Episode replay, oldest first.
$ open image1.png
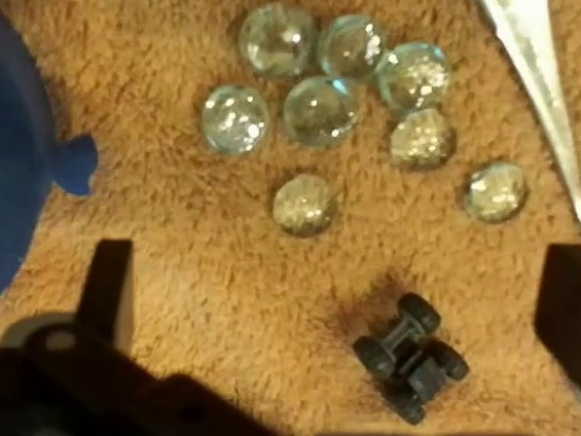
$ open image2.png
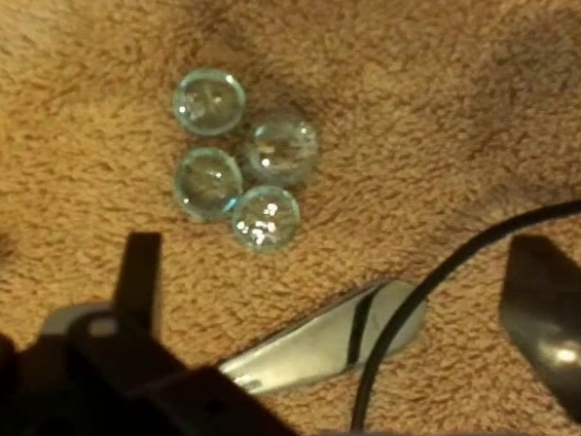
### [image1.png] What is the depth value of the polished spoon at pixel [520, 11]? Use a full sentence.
The z-distance from the camera to the polished spoon at pixel [520, 11] is 20.3 cm.

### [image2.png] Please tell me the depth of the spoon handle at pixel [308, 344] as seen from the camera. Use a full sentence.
The spoon handle at pixel [308, 344] lies at roughly 21.9 cm from the camera.

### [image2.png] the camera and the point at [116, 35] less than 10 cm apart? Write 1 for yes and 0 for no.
0

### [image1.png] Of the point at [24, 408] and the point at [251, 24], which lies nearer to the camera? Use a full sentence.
Of the point at [24, 408] and the point at [251, 24], the camera is closer to the point at [24, 408].

